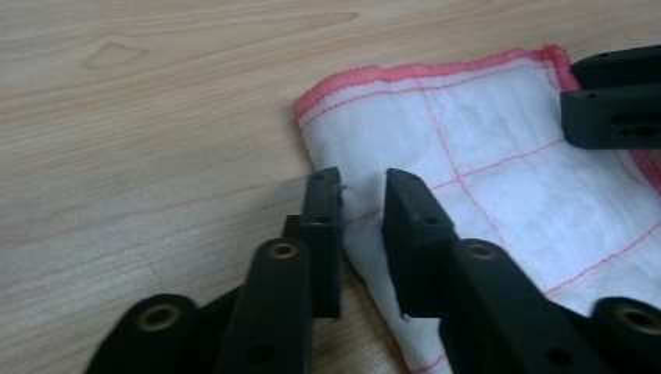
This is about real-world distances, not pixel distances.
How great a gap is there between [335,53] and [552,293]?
4.65 inches

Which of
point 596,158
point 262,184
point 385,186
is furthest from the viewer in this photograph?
point 596,158

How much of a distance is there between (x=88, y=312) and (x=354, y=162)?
8.3 centimetres

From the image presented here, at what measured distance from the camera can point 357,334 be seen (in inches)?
3.93

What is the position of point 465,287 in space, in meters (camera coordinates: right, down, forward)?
(0.025, 0.018, 0.062)

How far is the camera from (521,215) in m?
0.110

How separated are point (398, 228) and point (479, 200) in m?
0.042

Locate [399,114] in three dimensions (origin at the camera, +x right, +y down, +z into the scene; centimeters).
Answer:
(2.3, -2.5, 11.4)

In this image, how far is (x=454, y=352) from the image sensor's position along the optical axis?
0.067 m

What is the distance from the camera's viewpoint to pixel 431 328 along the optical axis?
87 millimetres

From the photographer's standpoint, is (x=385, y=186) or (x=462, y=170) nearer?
(x=385, y=186)

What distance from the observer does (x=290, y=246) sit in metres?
0.071

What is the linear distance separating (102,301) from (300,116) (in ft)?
0.259

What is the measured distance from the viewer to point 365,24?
157 mm

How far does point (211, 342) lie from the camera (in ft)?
0.201

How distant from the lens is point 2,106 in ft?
0.348

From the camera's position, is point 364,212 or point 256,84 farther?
point 256,84

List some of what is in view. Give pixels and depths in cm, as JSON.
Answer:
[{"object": "cloth", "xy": [499, 179], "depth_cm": 11.7}]
